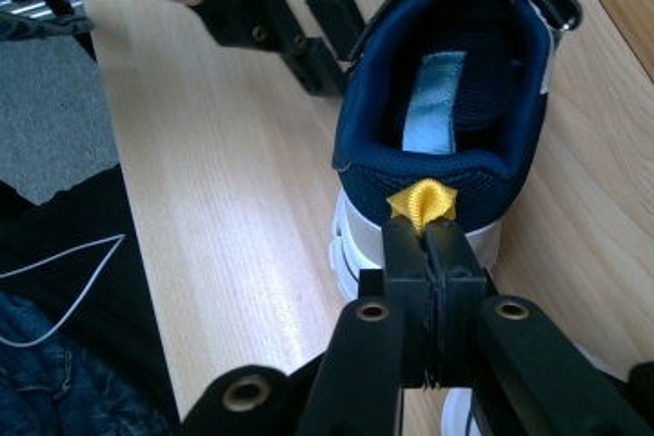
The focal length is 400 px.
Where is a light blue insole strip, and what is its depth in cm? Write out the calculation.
Location: (433, 100)
Endpoints: (410, 98), (453, 103)
Apparent size = √((453 - 410)² + (103 - 98)²) = 43 px
True size ≈ 1.5 cm
Depth = focal length · true size / apparent size = 400 · 1.5 / 43 = 14.0 cm
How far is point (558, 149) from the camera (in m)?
0.220
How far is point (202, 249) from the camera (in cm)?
21.0
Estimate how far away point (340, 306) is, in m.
0.200
